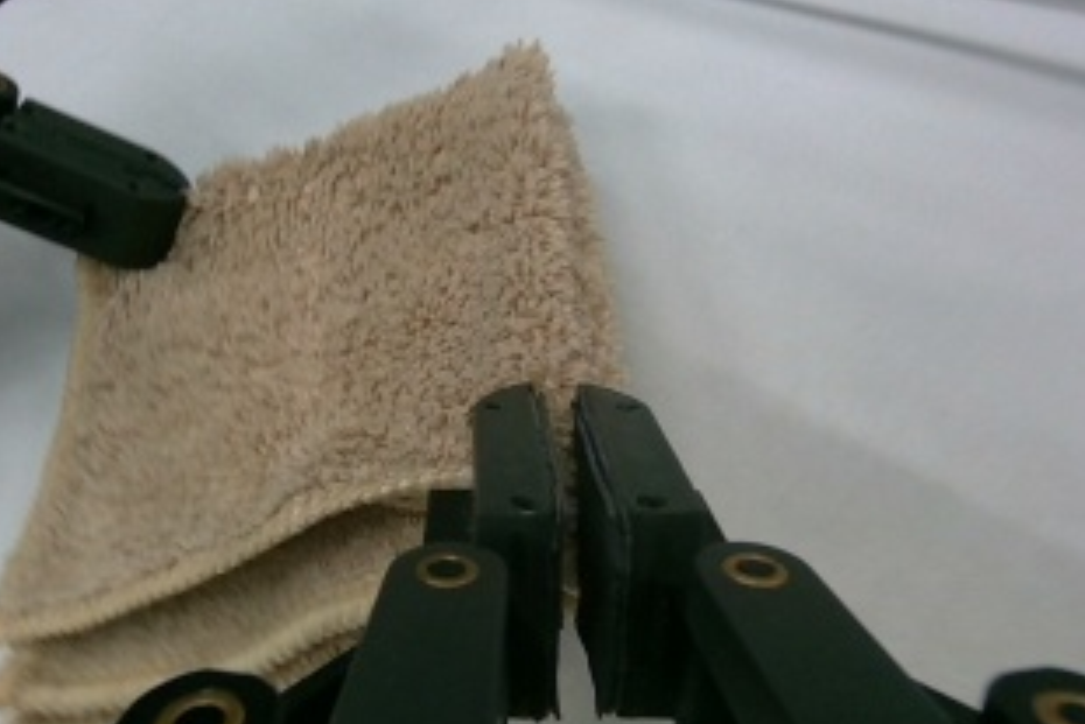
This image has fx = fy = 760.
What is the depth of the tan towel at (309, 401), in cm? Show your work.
True size ≈ 13.4 cm
Edge pixels: (33, 514), (604, 281)
Size in the image = √((604 − 33)² + (514 − 281)²) = 617 px
Depth = focal length × true size / size in the image = 760 × 13.4 / 617 = 16.5 cm
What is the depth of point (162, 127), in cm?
25.7
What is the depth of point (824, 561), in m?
0.130
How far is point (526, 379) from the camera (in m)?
0.130
